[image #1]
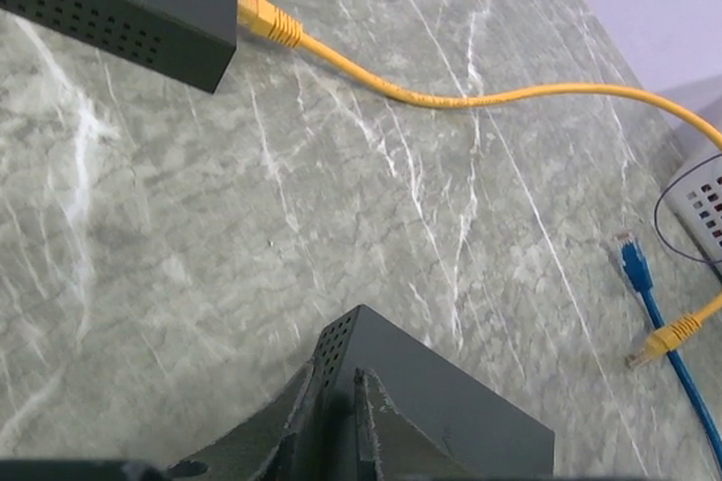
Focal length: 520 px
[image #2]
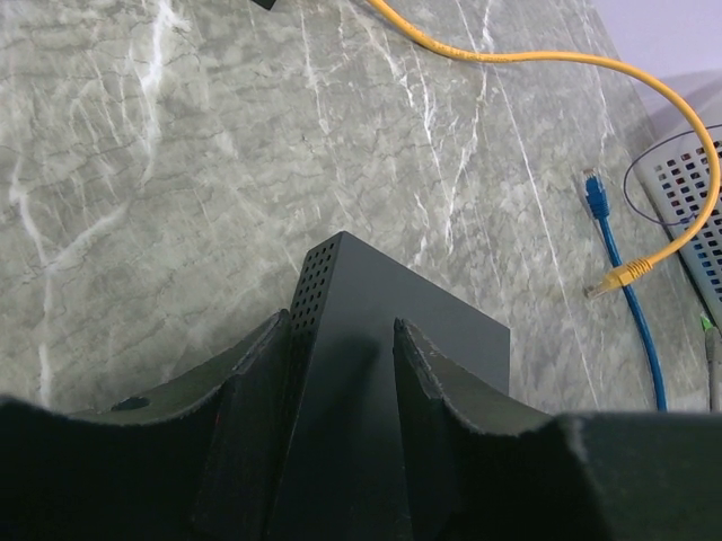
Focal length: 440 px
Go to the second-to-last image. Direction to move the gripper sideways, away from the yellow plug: left.
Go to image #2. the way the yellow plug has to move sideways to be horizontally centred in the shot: left.
